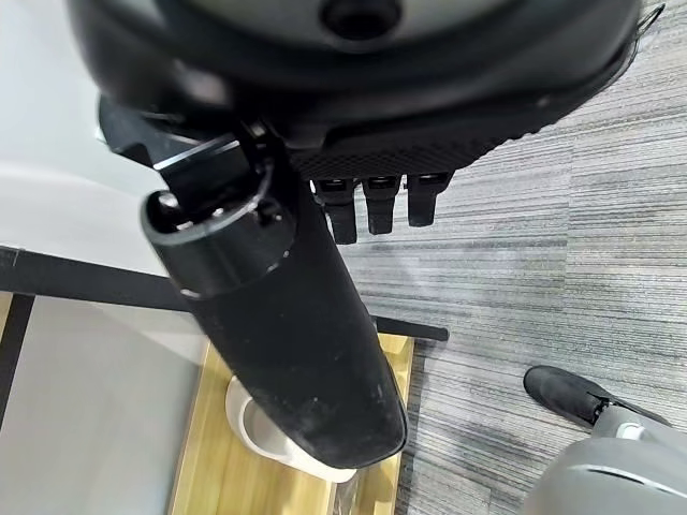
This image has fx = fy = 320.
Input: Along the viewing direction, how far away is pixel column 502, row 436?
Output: 22.5 in
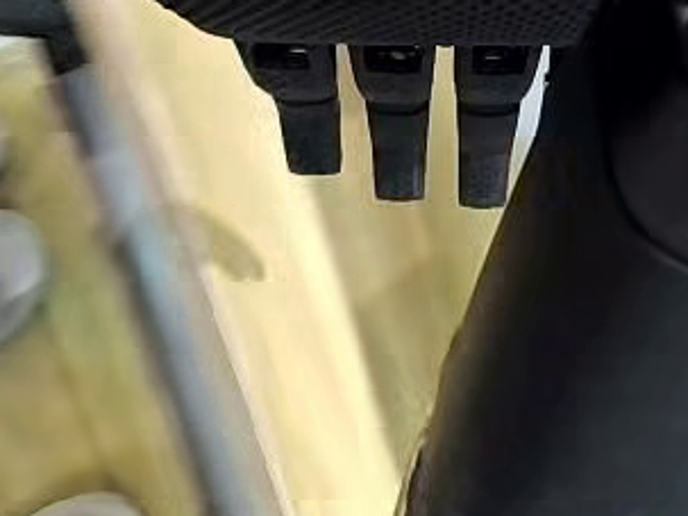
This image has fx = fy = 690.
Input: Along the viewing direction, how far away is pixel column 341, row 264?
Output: 14.6 in
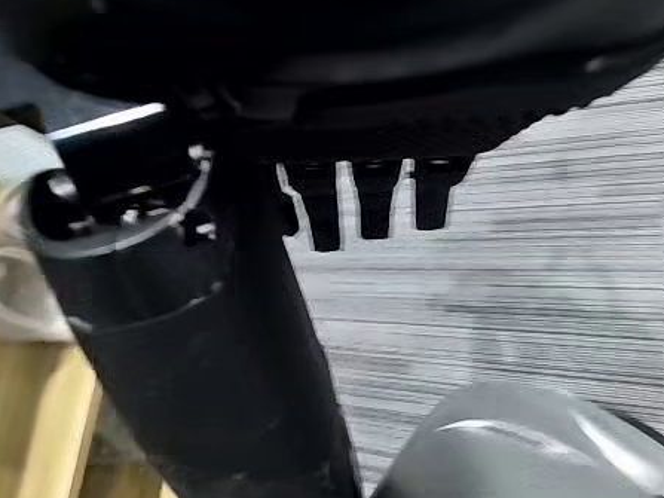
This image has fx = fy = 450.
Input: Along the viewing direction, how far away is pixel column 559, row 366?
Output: 23.1 in
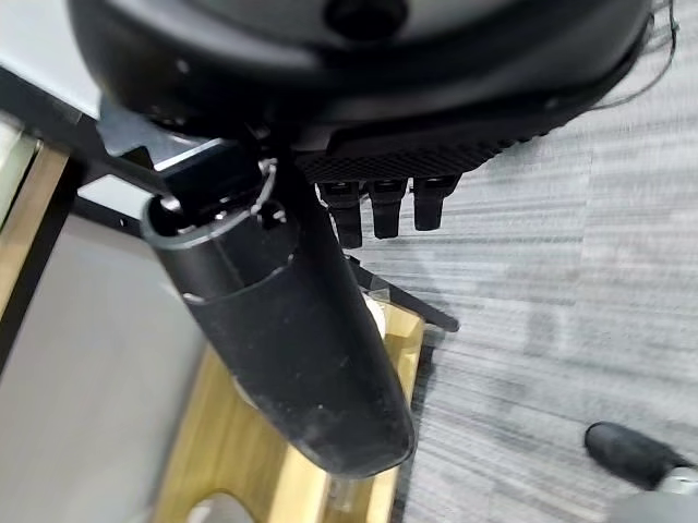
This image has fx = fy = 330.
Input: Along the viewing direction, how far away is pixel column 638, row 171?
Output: 23.0 in
